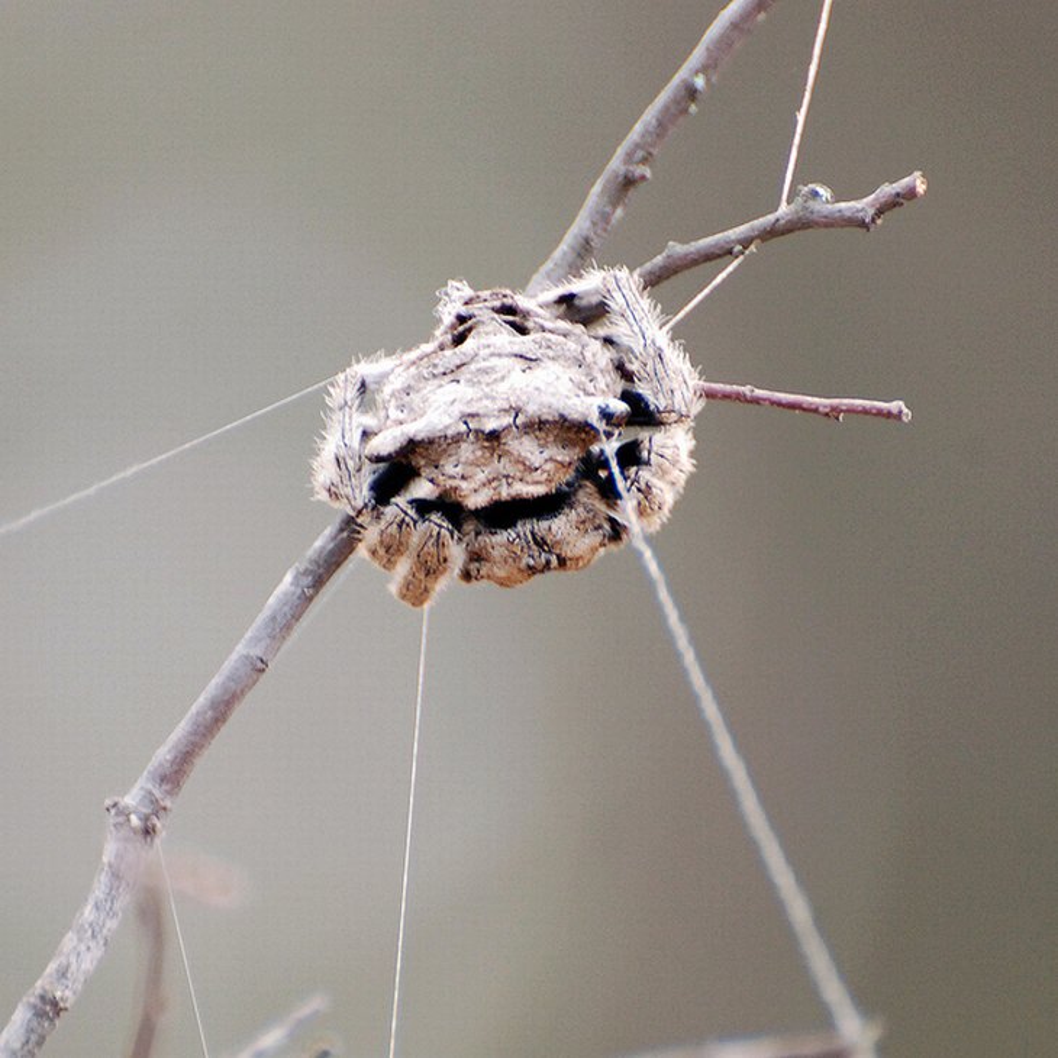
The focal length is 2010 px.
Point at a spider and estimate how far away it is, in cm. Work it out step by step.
Location: (510, 434)
Opposite edges: (336, 506), (690, 364)
Size in the image = sqrt((690 - 336)^2 + (506 - 364)^2) = 381 px
Physical size ≈ 2.0 cm
Distance = focal length * physical size / size in the image = 2010 * 2.0 / 381 = 10.6 cm
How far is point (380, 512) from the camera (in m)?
0.105
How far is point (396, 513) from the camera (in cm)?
10.4
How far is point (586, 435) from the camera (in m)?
0.104
